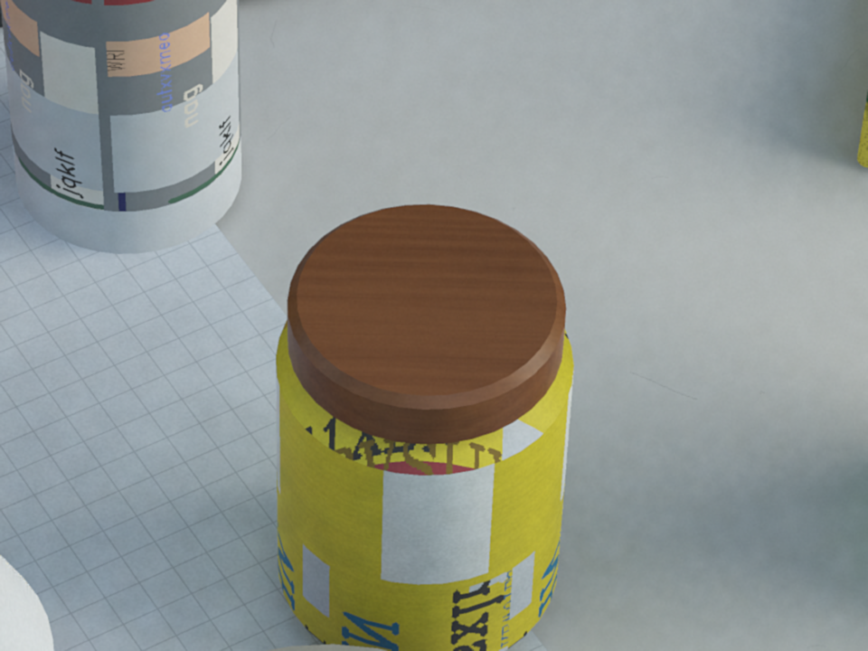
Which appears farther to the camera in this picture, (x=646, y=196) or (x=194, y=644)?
(x=646, y=196)

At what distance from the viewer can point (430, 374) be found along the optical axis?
761 mm

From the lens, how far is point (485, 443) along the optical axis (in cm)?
77.0

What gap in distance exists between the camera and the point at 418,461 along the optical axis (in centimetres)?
76.8

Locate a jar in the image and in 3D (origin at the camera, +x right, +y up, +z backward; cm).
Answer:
(422, 432), at (-0.2, -2.2, -76.2)

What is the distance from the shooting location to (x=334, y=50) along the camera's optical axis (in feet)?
3.166

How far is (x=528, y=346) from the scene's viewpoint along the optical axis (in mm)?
766

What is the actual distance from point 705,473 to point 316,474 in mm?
125

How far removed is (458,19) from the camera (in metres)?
0.974

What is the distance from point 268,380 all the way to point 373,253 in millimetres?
108

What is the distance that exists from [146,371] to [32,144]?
0.063 m

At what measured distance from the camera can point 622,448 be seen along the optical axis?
0.876m

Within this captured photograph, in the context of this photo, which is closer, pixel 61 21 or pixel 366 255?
pixel 366 255

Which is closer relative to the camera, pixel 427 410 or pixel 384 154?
pixel 427 410

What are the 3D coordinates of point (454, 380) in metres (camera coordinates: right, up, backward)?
(0.004, -0.011, -0.760)

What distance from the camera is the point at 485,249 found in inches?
30.90

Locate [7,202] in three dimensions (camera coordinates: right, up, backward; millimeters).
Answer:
(-106, 31, -921)

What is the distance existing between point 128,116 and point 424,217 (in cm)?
11.3
